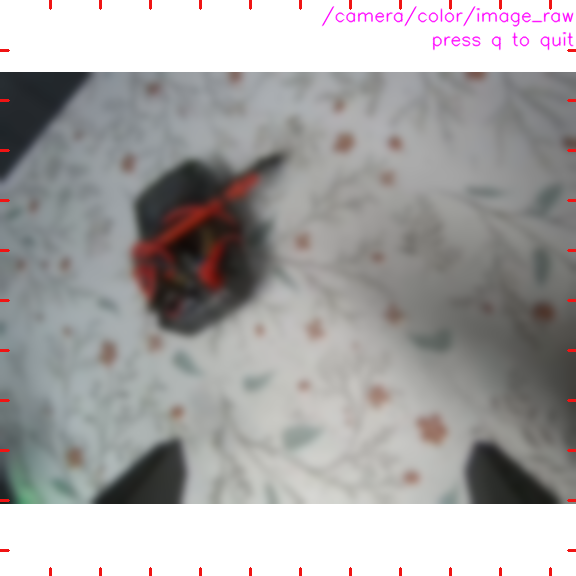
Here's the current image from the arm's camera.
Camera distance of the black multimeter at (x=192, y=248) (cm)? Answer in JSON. {"estimate_cm": 22}
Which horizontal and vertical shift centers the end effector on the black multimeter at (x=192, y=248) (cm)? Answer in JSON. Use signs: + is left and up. {"left_cm": 10, "up_cm": 1}
